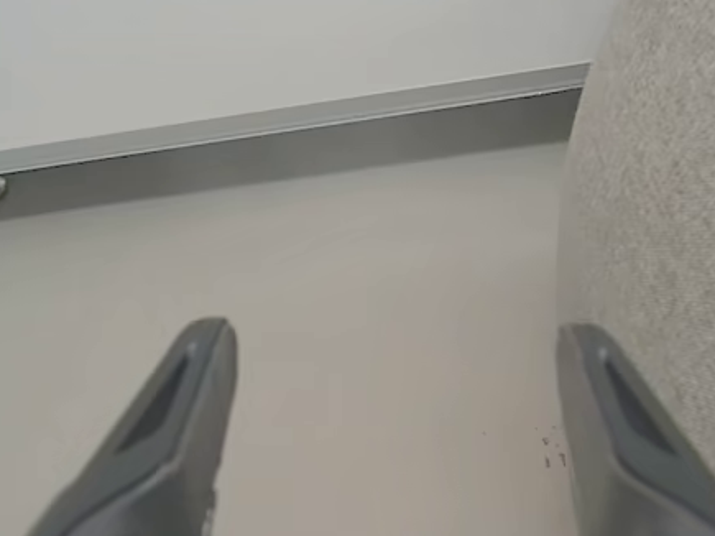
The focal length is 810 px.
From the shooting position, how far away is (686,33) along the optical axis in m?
0.191

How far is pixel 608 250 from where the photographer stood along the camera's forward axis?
0.712 feet

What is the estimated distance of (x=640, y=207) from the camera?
0.643ft

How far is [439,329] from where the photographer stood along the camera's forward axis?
1.789 feet

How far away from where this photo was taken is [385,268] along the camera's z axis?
0.594 meters

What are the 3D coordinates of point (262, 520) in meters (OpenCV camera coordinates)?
(-0.056, 0.147, 0.466)

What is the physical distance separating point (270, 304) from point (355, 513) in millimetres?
185

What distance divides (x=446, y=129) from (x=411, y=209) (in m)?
0.098

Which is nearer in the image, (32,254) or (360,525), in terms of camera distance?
(360,525)

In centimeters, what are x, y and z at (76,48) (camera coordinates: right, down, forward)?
(-19.0, -14.8, 56.5)

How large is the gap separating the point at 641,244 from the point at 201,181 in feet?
1.801

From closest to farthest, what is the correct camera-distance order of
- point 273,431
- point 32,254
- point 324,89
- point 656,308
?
point 656,308 < point 273,431 < point 324,89 < point 32,254

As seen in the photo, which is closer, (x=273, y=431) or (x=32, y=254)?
(x=273, y=431)

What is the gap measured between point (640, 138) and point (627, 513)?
0.140 m

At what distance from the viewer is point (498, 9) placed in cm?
54.5

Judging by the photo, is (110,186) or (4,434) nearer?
(4,434)

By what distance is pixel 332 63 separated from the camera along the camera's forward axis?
57.4 cm

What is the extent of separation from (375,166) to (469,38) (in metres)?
0.150

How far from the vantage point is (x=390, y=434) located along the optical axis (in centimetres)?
49.2

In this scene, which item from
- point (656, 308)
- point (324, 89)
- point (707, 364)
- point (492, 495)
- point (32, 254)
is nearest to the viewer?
point (707, 364)

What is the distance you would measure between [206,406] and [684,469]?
5.3 centimetres

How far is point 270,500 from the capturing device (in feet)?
1.555

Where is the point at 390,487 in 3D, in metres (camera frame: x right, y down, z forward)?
(0.020, 0.128, 0.467)
